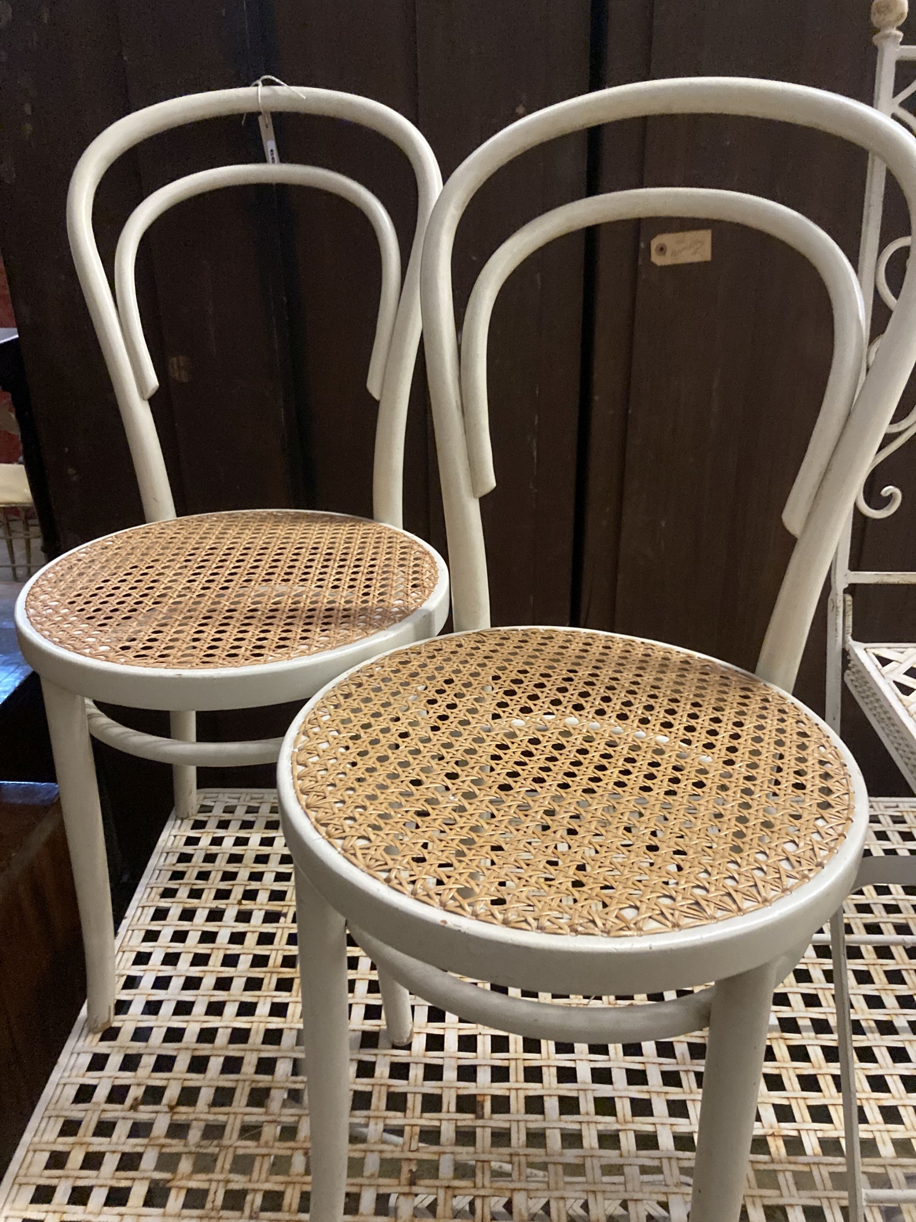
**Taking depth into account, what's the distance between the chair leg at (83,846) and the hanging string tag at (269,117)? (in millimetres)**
About 772 millimetres.

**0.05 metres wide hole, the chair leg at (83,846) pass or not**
Yes.

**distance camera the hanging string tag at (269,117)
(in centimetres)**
About 112.9 centimetres.

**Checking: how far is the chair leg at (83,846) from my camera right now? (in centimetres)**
About 102.2 centimetres.

